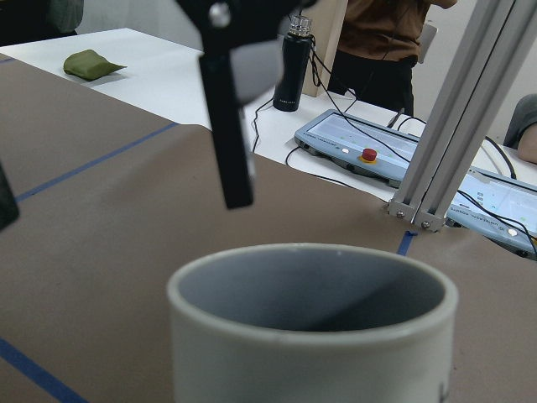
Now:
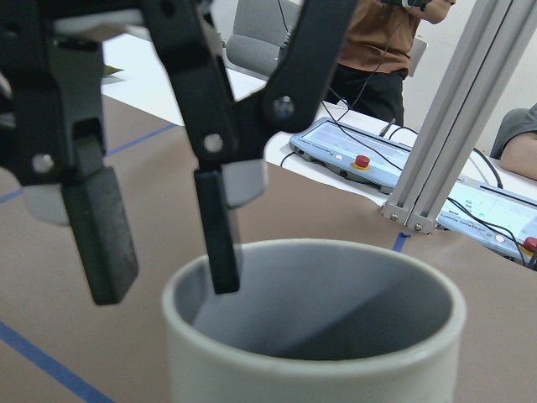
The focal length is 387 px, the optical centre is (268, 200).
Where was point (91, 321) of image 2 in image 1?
[88, 332]
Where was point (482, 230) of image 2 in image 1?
[494, 223]
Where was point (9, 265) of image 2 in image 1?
[6, 276]
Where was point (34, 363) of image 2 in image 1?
[29, 378]
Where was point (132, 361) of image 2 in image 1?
[128, 374]
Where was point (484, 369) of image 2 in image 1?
[493, 376]
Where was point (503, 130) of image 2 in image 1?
[517, 117]
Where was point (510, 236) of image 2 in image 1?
[523, 229]
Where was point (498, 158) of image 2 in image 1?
[512, 146]
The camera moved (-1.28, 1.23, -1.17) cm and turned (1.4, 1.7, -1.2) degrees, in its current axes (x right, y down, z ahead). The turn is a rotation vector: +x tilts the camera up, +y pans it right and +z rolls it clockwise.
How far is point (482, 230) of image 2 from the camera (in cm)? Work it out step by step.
Match in image 1: (494, 223)
Lens distortion: small
Without the rotation = (494, 223) rotated by (-1.4, -1.7, 1.2) degrees = (479, 237)
Disparity in y = 237 - 230 = 7 px, too small to triangulate
Depth ≈ 69.6 cm
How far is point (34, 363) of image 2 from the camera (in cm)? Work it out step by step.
Match in image 1: (29, 378)
Lens distortion: small
Without the rotation = (29, 378) rotated by (-1.4, -1.7, 1.2) degrees = (6, 388)
Disparity in x = 6 - 34 = -28 px
Pixels from centre = 6 - 268 = -262 px
Depth = (focal length * move right - pixels from centre * move ahead) / disparity = (387 * (-1.28) - (-262) * (-1.17)) / (-28) = (-495.36 - 306.54) / (-28) = -801.9 / (-28) = 28.6 cm
